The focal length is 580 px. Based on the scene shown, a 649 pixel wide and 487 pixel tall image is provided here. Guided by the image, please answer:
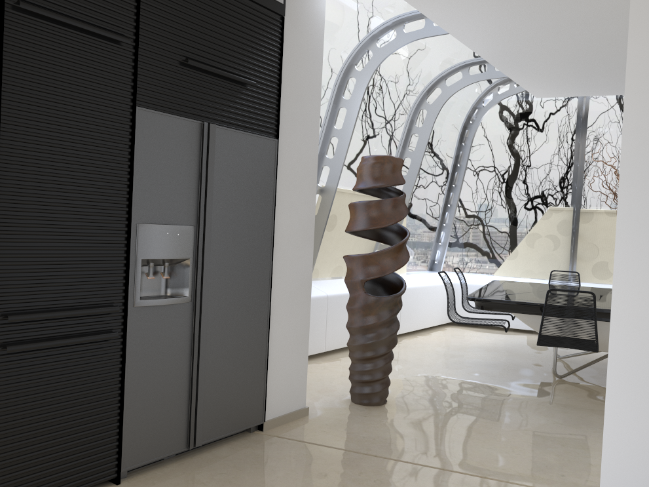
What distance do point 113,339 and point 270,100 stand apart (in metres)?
1.66

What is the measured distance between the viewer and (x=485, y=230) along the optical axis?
27.9 ft

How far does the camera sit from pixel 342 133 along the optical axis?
570 cm

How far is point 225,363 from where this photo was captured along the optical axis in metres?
3.29

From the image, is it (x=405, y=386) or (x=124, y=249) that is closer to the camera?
(x=124, y=249)

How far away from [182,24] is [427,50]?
12.3ft

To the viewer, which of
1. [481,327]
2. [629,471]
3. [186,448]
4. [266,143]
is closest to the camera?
[629,471]

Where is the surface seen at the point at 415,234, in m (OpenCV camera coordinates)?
(1.28, -0.13, 8.14)

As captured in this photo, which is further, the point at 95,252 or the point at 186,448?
the point at 186,448

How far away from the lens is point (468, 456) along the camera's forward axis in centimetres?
335

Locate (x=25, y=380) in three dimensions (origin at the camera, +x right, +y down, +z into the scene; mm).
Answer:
(-1231, 564, 2391)

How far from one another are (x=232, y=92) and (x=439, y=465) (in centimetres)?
237

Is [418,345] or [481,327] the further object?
[481,327]

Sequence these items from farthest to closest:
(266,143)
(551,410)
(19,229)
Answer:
1. (551,410)
2. (266,143)
3. (19,229)

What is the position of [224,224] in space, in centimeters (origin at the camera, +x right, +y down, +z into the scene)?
(-55, -11, 323)

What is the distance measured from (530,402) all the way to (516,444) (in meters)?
1.03

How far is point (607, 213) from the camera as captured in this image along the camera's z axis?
305 inches

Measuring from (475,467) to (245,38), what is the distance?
2717 mm

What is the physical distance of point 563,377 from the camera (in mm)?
5380

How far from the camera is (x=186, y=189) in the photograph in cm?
300

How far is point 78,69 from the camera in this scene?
250 centimetres

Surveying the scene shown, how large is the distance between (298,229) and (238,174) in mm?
661

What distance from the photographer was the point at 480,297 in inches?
196
